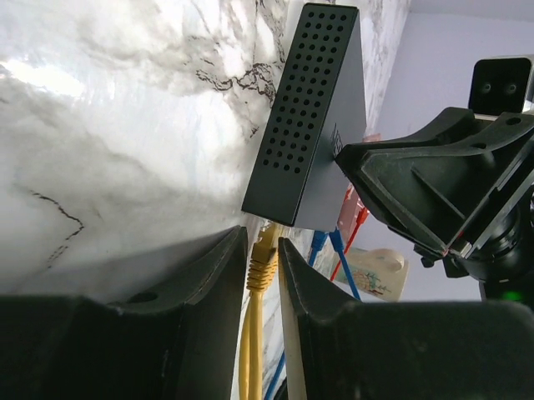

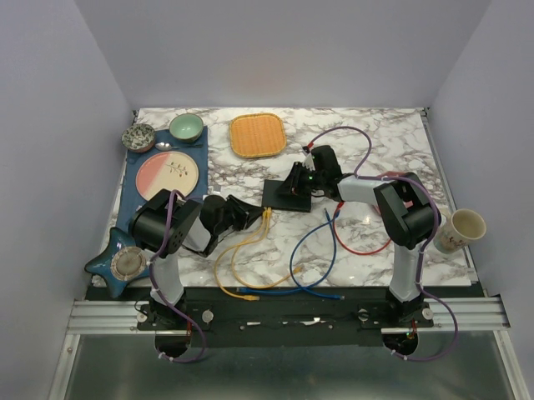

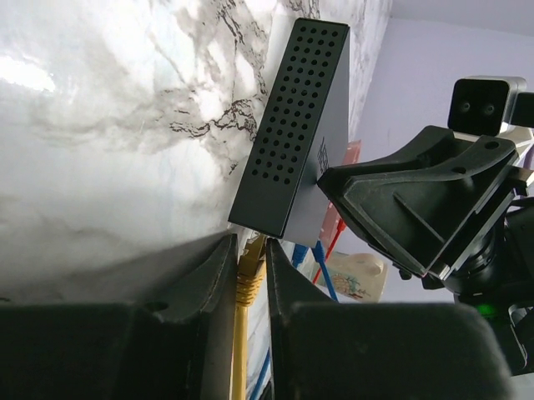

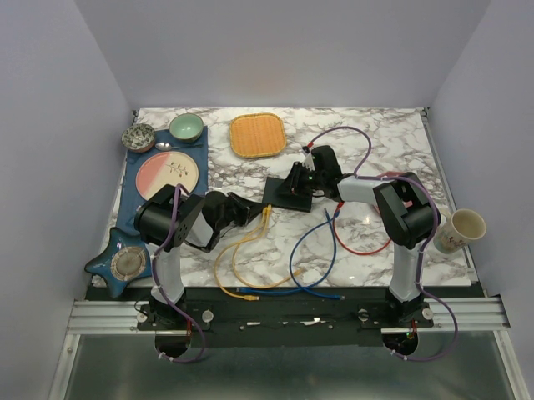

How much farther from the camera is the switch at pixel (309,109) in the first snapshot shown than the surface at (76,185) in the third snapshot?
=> 8.1 centimeters
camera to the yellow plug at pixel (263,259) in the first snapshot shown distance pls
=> 14.8 centimeters
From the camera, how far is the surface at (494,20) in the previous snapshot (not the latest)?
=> 63.8 centimeters
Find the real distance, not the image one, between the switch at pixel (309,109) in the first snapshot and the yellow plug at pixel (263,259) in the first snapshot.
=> 7.0 centimeters
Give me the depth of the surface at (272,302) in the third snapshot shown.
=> 7.7 centimeters
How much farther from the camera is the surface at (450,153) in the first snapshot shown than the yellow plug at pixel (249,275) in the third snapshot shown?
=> 4.3 centimeters
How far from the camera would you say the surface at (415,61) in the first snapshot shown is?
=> 72.8 centimeters
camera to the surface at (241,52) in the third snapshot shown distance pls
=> 10.9 centimeters
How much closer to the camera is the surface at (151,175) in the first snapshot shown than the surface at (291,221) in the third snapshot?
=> 5.8 centimeters
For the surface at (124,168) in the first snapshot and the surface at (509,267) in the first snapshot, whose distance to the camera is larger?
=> The surface at (509,267) in the first snapshot
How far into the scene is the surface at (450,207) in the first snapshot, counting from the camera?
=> 19.6 centimeters
